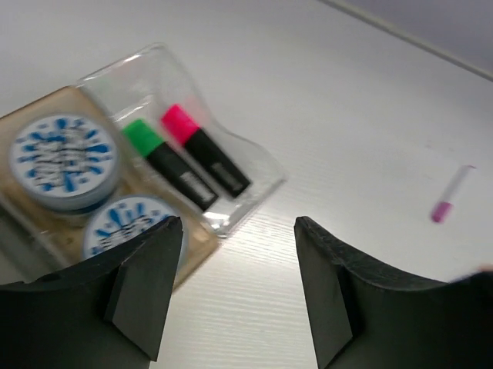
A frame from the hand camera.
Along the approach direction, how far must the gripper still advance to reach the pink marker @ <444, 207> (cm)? 14.2 centimeters along the approach axis.
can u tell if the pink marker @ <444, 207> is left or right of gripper Easy: right.
